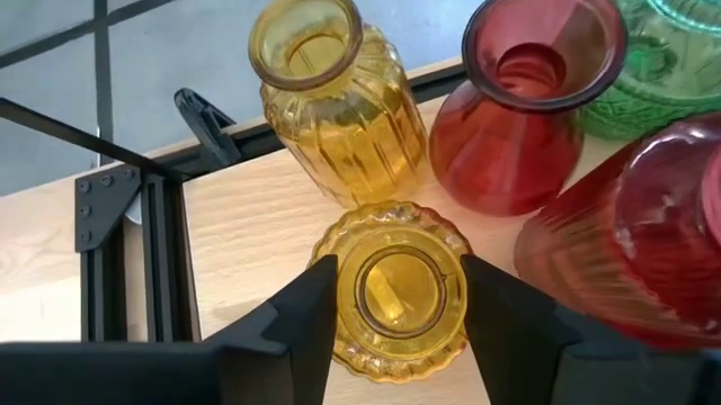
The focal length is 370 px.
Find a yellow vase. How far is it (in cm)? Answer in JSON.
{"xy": [339, 106], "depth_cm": 13.2}
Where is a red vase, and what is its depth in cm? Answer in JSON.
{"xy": [542, 55], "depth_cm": 11.9}
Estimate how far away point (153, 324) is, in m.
0.250
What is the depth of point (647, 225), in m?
0.077
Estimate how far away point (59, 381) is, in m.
0.036
